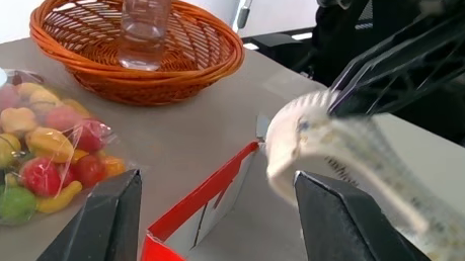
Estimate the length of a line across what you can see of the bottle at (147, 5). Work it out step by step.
Real size ≈ 5.9 cm
Edge pixels: (123, 4), (170, 6)
Size in the image = √((170 - 123)² + (6 - 4)²) = 47 px
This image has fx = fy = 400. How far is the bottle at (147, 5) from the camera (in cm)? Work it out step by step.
Depth = focal length · real size / size in the image = 400 · 5.9 / 47 = 50.2 cm
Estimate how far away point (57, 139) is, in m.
0.33
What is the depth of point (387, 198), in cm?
20.1
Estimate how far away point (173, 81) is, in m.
0.42
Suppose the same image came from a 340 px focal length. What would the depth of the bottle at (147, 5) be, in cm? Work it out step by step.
Depth = focal length · real size / size in the image = 340 · 5.9 / 47 = 42.7 cm
